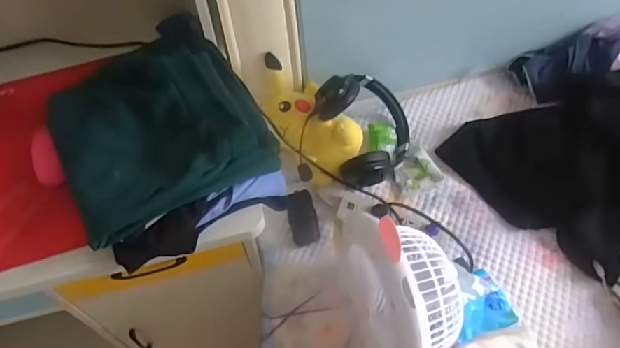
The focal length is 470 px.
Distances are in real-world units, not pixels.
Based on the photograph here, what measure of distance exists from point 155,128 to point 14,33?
439 millimetres

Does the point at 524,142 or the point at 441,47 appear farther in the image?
the point at 441,47

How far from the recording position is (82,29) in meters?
0.976

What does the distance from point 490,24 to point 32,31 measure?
2.006 metres

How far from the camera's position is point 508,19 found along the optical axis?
218.6 centimetres

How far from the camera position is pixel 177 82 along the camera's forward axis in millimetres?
718

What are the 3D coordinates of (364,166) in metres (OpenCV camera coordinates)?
(0.109, -0.015, 0.922)

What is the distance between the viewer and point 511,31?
2187mm

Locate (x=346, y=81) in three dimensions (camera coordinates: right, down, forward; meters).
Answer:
(0.071, -0.178, 0.896)

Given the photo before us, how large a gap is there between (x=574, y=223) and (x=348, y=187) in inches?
17.49

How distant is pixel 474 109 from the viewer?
1.074 m

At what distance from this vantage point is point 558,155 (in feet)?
3.156

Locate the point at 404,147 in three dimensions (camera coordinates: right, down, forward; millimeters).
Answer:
(204, -57, 1008)

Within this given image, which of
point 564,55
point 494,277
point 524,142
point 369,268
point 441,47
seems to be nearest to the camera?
point 369,268

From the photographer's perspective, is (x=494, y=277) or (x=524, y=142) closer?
(x=494, y=277)

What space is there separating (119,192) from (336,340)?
42.0 centimetres

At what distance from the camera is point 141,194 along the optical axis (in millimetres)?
648

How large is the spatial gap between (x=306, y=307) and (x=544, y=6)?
186.8 centimetres

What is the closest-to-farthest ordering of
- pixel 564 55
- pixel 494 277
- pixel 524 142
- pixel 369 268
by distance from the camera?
pixel 369 268, pixel 494 277, pixel 524 142, pixel 564 55

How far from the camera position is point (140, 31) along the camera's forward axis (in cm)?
104.0

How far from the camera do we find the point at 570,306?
33.15 inches

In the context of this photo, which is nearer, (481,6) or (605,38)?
(605,38)

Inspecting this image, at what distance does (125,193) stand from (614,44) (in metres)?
1.110
